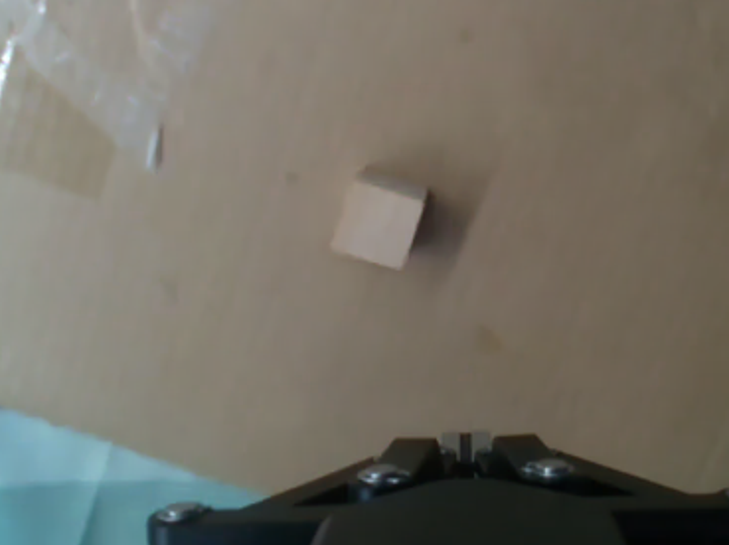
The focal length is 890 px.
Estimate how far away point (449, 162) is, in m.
0.371
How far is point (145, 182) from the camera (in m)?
0.375
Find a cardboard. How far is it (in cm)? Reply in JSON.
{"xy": [688, 143], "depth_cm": 36.7}
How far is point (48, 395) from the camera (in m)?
0.398
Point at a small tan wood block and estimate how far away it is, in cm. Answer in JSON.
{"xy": [386, 200], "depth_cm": 36.0}
